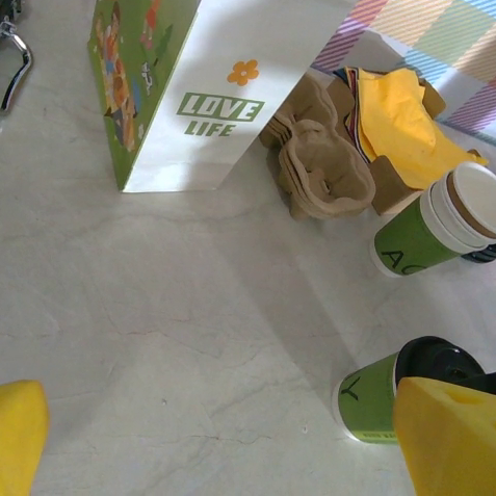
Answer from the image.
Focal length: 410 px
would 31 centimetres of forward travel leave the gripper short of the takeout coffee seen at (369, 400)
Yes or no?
no
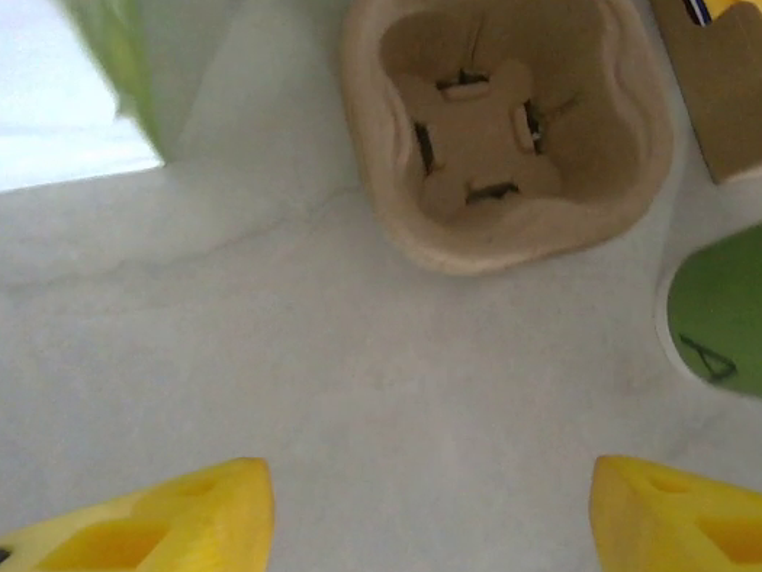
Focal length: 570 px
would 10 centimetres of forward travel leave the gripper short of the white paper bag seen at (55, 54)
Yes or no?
no
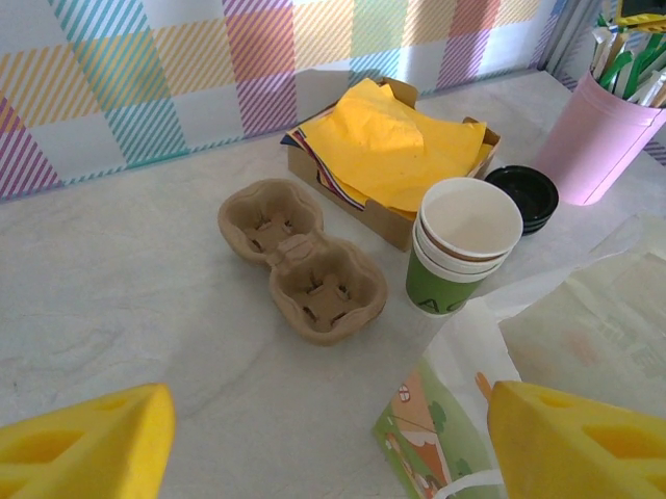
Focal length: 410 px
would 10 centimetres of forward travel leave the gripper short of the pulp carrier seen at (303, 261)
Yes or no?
yes
